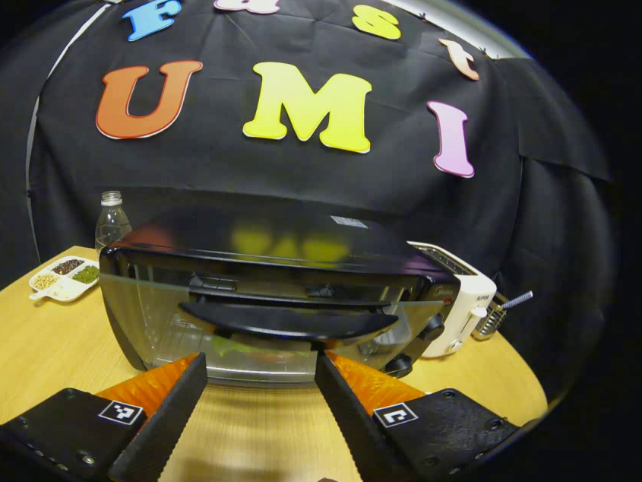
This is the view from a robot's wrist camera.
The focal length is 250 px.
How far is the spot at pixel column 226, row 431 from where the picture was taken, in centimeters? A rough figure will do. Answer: Estimated at 15 cm.
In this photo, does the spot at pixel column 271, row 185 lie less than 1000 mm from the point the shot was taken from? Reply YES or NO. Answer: YES.
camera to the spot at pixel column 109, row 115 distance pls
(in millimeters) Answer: The spot at pixel column 109, row 115 sits about 368 mm away.
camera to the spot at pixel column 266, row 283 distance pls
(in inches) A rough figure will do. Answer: 6 in or so.
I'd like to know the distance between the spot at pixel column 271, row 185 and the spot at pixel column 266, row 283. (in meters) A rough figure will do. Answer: I'd say 0.45 m.
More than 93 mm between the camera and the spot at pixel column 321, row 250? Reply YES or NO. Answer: YES.
